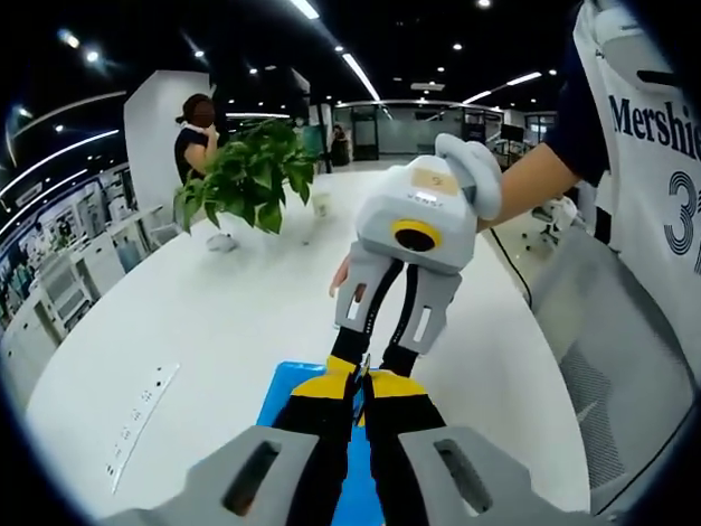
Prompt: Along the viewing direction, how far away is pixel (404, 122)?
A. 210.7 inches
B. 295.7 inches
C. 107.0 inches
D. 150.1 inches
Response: A

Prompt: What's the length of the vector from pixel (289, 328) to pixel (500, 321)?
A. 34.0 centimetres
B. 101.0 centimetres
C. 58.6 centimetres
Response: A

